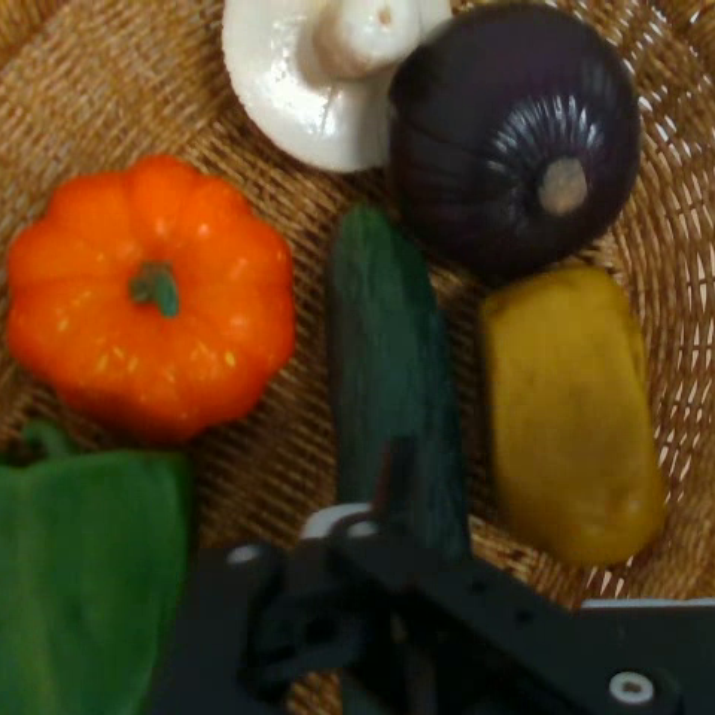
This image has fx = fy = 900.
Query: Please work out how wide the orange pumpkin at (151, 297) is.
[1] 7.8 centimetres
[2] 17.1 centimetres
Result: 1
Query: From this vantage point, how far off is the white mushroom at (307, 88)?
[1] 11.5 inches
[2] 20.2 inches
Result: 1
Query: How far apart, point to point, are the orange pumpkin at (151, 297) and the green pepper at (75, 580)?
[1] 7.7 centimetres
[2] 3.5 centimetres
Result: 1
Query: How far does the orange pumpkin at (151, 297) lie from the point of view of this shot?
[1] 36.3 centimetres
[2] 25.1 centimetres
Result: 2
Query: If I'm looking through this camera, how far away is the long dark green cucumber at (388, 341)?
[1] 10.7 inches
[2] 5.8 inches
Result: 1
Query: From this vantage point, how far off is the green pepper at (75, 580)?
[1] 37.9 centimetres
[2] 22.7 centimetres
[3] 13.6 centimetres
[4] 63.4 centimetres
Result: 2
